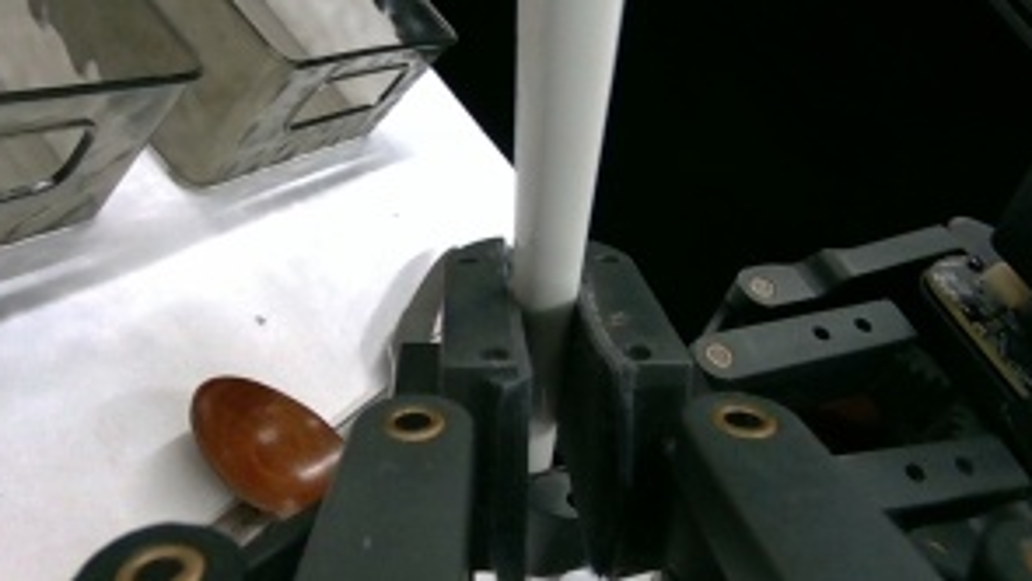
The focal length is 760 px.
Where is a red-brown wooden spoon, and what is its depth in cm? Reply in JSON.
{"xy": [271, 446], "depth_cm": 23.4}
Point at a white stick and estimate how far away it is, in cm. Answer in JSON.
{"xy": [557, 5], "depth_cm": 6.4}
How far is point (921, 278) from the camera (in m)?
0.155
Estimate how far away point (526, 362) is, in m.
0.079
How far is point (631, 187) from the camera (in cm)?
113.0
